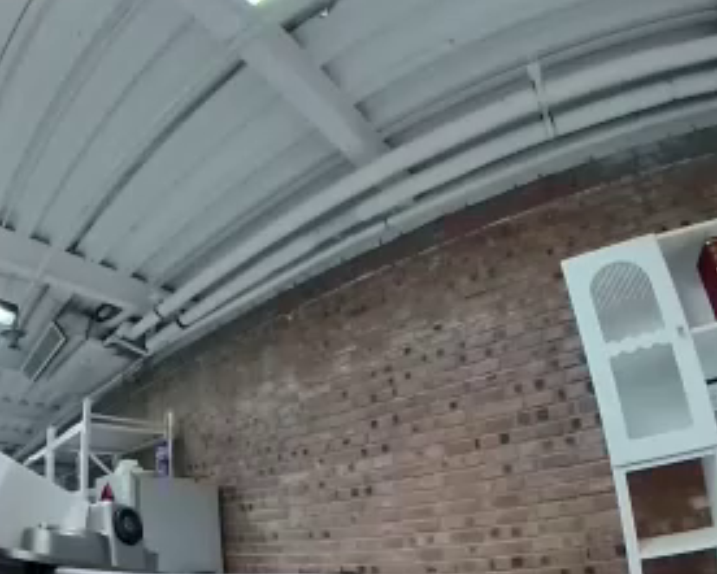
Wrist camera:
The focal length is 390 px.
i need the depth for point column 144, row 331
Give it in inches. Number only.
101.9

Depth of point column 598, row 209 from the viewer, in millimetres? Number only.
1471

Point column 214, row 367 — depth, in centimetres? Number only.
259.3

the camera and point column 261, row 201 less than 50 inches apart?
No

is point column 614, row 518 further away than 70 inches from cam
No

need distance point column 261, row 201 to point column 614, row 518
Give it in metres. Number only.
2.285

